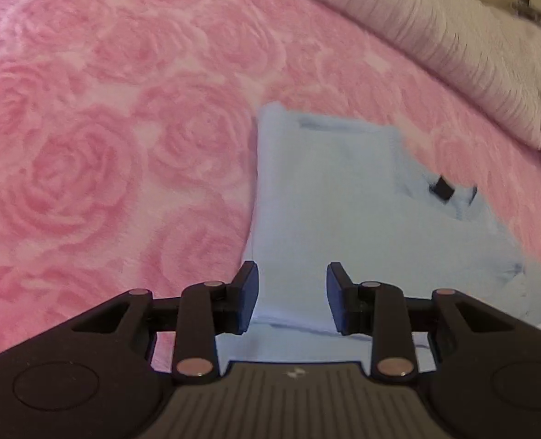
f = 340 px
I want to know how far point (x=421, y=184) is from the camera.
15.4 in
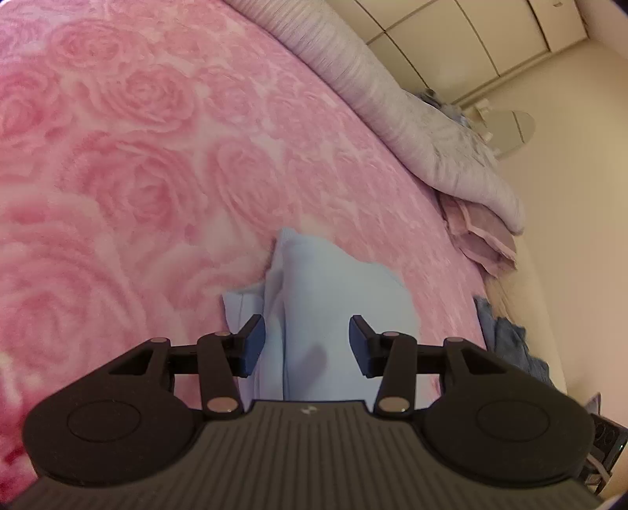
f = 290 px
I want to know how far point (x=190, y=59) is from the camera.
11.5 in
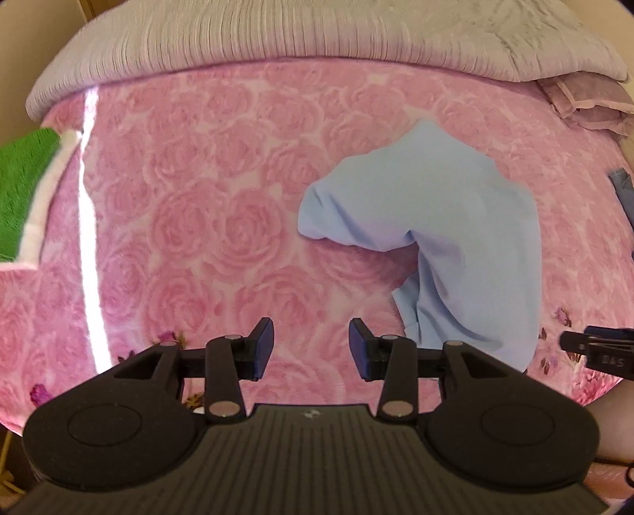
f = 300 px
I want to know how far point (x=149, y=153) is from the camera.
18.2 in
